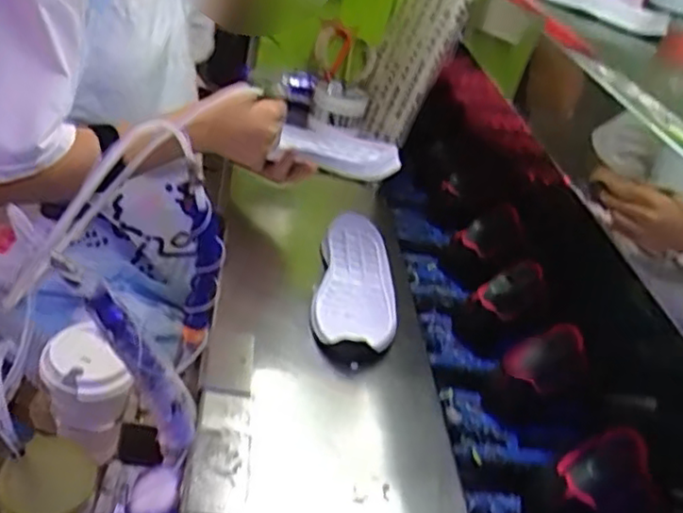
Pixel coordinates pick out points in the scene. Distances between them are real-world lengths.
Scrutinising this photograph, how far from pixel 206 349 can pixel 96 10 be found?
36.1 centimetres

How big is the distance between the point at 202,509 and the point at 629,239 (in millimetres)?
700

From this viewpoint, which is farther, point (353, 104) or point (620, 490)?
point (353, 104)

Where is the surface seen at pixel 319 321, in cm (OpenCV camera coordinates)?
(-2.5, 7.2, 75.4)

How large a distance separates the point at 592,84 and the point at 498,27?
290mm

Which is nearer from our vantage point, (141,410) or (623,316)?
(141,410)

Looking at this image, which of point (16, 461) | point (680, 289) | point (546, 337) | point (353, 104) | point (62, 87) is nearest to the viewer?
point (16, 461)

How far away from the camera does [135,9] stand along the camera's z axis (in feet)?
2.421

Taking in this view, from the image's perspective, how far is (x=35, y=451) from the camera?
0.584 meters

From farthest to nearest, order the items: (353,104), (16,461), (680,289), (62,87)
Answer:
(353,104) > (680,289) > (62,87) > (16,461)

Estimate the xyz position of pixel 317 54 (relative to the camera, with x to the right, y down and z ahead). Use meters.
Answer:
(-0.051, -0.425, 1.419)

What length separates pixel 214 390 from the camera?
0.649 metres

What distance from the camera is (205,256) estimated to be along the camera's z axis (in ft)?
2.153

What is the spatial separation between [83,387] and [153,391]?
132 millimetres

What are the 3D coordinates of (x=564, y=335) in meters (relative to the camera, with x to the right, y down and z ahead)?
(0.253, 0.089, 0.767)

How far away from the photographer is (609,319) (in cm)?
108.8

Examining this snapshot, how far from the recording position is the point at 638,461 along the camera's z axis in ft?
2.053

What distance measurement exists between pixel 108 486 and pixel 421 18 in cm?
95.8

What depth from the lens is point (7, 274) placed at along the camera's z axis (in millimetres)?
836

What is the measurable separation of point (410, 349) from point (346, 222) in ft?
0.883

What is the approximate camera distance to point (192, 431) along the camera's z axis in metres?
0.582

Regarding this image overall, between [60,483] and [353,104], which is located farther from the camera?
[353,104]

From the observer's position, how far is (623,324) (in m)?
1.087
